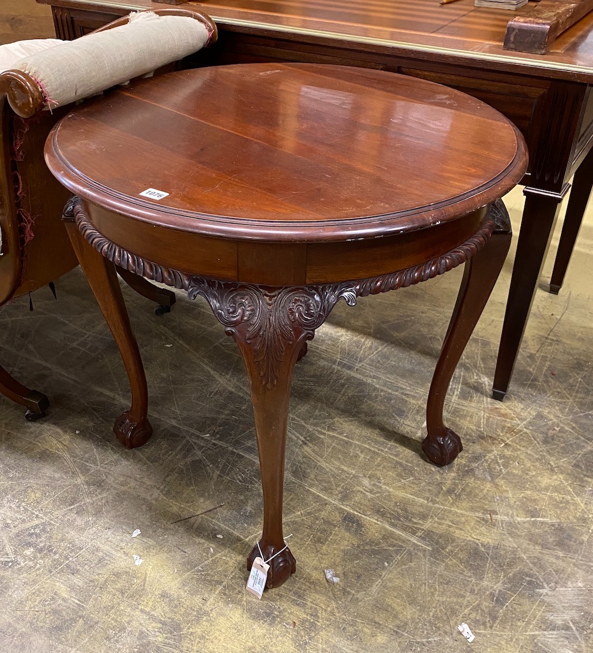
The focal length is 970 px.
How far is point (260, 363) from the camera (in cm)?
140.9
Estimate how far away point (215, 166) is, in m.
1.416
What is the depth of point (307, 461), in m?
1.865
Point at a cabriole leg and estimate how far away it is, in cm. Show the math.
Position in the image: (271, 380)
Edge pixels: (268, 289), (276, 586)
Size in pixels = √((276 − 268)² + (586 − 289)²) = 297 px
Real size ≈ 43.0 cm
Depth = focal length × real size / size in pixels = 970 × 43.0 / 297 = 140.4 cm
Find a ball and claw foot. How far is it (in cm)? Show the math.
Position in the image: (275, 565)
Edge pixels: (251, 552), (292, 574)
Size in pixels = √((292 − 251)² + (574 − 552)²) = 47 px
Real size ≈ 7.7 cm
Depth = focal length × real size / size in pixels = 970 × 7.7 / 47 = 158.9 cm
